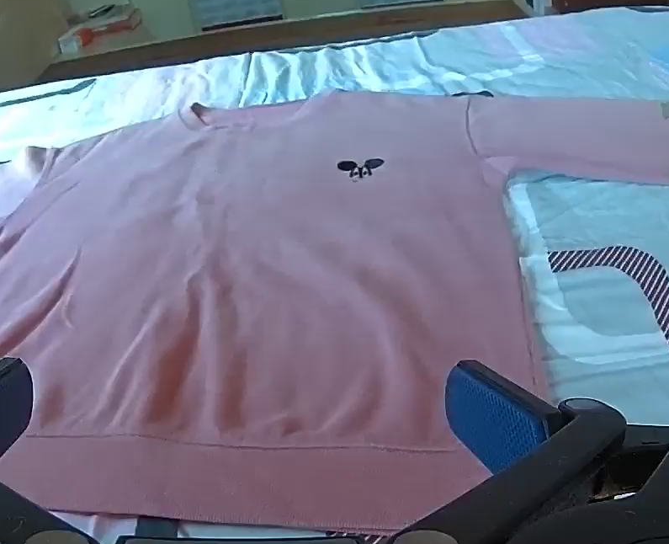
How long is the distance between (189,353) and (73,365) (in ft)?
0.283

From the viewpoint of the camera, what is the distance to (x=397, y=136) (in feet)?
2.056

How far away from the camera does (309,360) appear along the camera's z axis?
1.341 ft

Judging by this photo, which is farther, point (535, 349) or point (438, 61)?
point (438, 61)

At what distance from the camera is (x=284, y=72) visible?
2.705ft

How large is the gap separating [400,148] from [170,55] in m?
1.809

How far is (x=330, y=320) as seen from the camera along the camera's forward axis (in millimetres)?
435

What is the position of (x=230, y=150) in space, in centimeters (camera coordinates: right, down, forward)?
(-10.9, -12.8, 65.0)

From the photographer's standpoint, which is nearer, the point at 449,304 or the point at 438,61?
the point at 449,304

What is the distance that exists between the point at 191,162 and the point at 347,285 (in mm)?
267

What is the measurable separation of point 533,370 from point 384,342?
10.0 centimetres

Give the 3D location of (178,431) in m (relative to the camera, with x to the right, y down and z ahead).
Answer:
(-0.092, 0.099, 0.370)

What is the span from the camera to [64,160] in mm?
700

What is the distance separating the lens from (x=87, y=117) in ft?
2.653

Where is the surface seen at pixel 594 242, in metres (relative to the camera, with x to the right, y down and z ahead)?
(0.201, -0.019, 0.458)

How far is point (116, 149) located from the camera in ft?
2.303

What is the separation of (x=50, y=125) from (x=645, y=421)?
0.807 metres

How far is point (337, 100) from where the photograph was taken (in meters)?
0.710

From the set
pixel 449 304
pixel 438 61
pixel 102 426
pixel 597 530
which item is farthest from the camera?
pixel 438 61

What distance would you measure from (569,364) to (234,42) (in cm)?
207.1

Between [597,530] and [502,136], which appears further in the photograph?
[502,136]

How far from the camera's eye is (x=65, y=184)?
0.652 metres

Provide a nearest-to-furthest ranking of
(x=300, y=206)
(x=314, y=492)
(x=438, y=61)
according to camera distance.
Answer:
(x=314, y=492), (x=300, y=206), (x=438, y=61)
